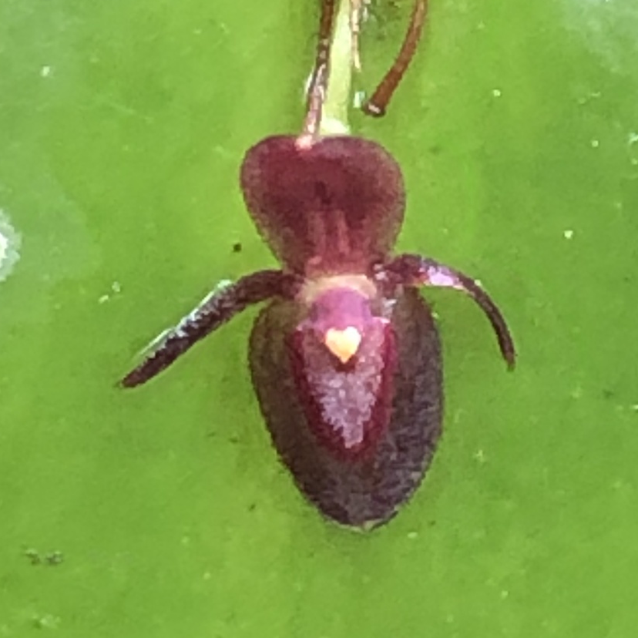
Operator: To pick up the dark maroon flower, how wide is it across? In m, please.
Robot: 0.012 m
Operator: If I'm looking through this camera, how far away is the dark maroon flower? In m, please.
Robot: 0.074 m
